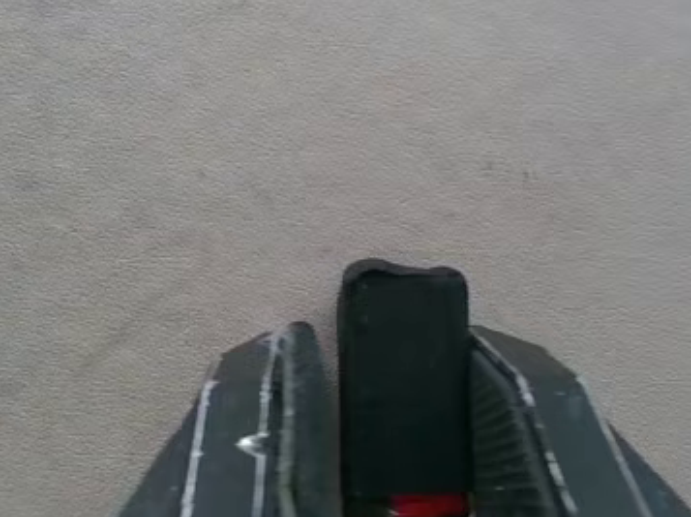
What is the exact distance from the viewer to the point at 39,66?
109mm

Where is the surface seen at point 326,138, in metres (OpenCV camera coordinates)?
(-0.003, -0.018, 0.115)

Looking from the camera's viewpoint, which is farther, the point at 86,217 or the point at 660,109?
the point at 660,109

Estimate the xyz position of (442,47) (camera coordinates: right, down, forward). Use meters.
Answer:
(0.015, -0.033, 0.122)

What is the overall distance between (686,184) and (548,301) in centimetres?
3.1

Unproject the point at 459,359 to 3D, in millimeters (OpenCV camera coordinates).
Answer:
(13, 12, 92)

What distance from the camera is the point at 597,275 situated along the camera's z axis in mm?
120

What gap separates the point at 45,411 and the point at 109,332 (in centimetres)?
1.3

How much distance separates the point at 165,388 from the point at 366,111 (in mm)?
51

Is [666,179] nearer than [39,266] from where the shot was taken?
No

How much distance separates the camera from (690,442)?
4.65 inches

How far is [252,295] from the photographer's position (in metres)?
0.108

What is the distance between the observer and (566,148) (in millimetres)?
123

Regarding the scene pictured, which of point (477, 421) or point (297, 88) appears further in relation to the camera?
point (297, 88)

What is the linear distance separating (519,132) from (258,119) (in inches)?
1.62

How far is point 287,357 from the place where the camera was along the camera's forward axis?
0.087m

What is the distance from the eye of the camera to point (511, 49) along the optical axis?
0.409 feet

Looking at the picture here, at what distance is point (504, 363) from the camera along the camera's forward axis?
0.278ft

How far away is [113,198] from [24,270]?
0.016 metres

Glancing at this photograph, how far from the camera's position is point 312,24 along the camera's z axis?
11.9 centimetres
